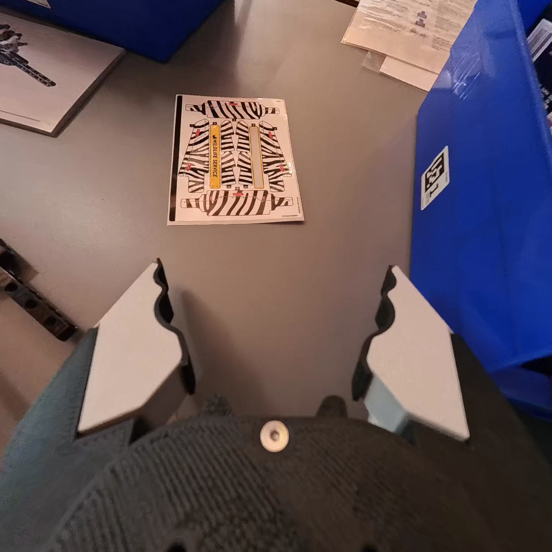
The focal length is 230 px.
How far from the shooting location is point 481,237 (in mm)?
114

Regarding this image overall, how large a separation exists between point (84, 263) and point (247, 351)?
12.4cm

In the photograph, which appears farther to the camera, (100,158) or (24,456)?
(100,158)

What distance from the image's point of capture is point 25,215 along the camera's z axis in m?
0.163

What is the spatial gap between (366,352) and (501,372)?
3.43 inches

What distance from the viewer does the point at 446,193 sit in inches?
6.17

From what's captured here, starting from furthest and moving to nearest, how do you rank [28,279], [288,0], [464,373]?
[288,0] > [28,279] > [464,373]

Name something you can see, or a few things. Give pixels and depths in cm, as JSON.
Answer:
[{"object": "zebra-striped sticker sheet", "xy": [234, 159], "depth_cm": 20.4}, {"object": "black lego beam", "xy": [32, 301], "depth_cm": 13.4}]

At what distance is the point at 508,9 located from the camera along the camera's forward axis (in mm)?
139

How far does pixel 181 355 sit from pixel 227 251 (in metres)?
0.109

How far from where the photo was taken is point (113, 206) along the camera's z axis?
0.174 metres

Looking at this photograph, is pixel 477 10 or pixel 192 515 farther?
pixel 477 10

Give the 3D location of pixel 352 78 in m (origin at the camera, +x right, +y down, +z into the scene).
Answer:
(0.087, -0.228, 0.266)

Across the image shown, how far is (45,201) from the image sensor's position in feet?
0.552

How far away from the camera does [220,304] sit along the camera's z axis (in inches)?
6.18

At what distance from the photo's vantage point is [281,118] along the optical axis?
0.750 feet

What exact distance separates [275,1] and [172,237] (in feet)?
1.215

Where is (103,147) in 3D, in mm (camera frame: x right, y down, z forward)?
(-143, -107, 192)
